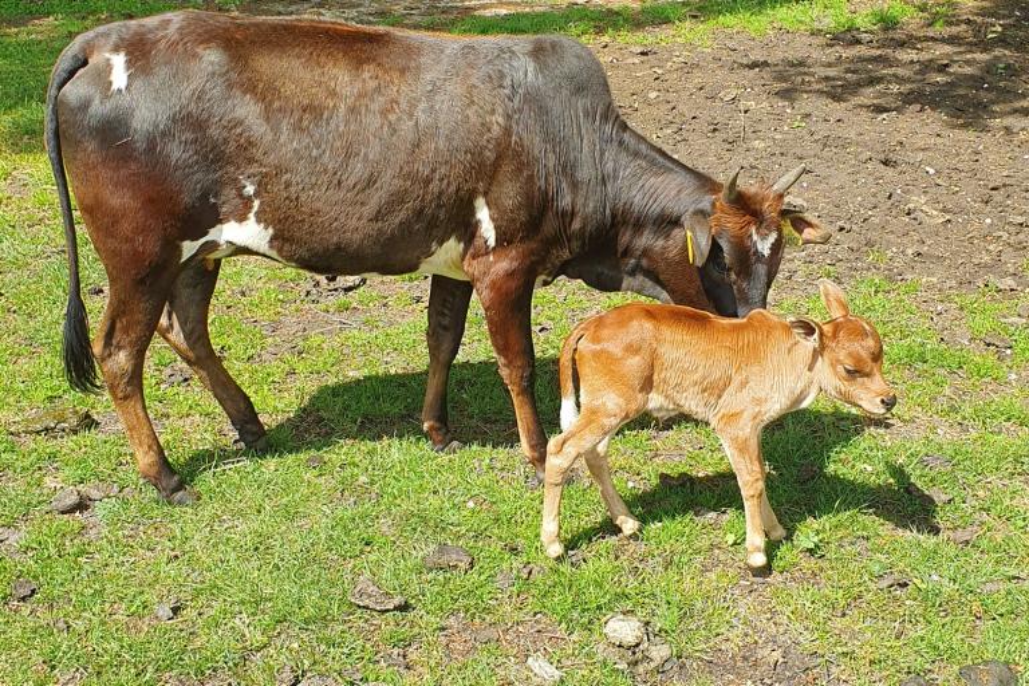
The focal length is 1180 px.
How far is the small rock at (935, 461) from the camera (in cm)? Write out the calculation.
Endpoints: (919, 461), (951, 461)
True size ≈ 17.5 cm
Size in the image = 951 - 919 = 32 px
Depth = focal length · true size / size in the image = 1180 · 17.5 / 32 = 645.3 cm
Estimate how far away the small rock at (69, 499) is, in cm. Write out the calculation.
Endpoints: (49, 506), (89, 499)
True size ≈ 21.0 cm
Size in the image = √((89 - 49)² + (506 - 499)²) = 41 px
Depth = focal length · true size / size in the image = 1180 · 21.0 / 41 = 604.4 cm
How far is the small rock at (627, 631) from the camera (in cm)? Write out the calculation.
Endpoints: (603, 631), (646, 631)
True size ≈ 19.3 cm
Size in the image = 646 - 603 = 43 px
Depth = focal length · true size / size in the image = 1180 · 19.3 / 43 = 529.6 cm
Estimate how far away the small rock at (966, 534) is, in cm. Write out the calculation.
Endpoints: (948, 536), (981, 529)
True size ≈ 17.0 cm
Size in the image = √((981 - 948)² + (536 - 529)²) = 34 px
Depth = focal length · true size / size in the image = 1180 · 17.0 / 34 = 590.0 cm
